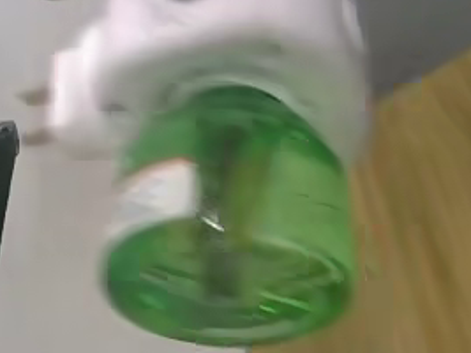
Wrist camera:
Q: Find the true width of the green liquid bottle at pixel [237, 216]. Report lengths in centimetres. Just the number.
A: 3.9
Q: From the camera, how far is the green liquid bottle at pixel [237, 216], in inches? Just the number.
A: 4.2
